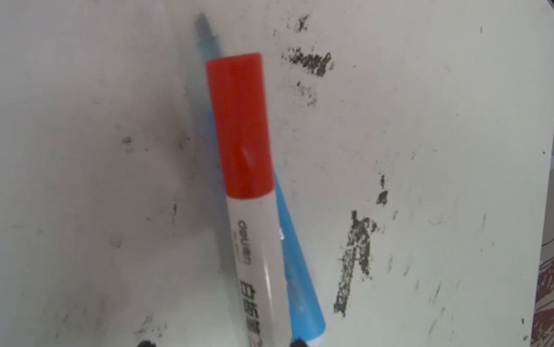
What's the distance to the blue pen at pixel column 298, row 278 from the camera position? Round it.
Approximately 0.14 m

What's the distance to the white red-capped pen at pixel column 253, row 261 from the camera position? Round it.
Approximately 0.11 m

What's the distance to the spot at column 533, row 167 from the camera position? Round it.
Approximately 0.35 m

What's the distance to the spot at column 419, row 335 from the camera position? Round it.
Approximately 0.23 m

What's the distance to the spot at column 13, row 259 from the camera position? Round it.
Approximately 0.08 m

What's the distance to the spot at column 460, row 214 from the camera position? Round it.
Approximately 0.26 m

